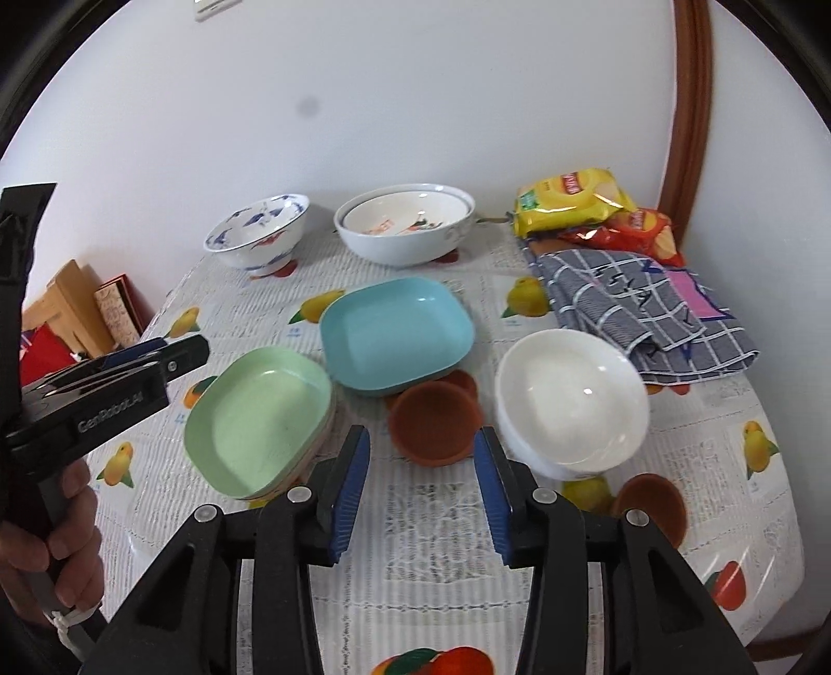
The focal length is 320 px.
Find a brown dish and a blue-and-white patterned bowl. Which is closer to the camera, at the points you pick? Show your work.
Brown dish: at (437, 421), depth ≈ 24.8 cm
Blue-and-white patterned bowl: at (257, 229), depth ≈ 48.1 cm
Comparison: 24.8 < 48.1
Closer: brown dish
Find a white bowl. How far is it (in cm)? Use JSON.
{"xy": [572, 400], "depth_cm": 24.5}
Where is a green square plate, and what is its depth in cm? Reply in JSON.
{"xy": [260, 416], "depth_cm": 26.8}
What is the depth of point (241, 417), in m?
0.268
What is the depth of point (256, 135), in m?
0.396
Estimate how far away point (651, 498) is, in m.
0.181
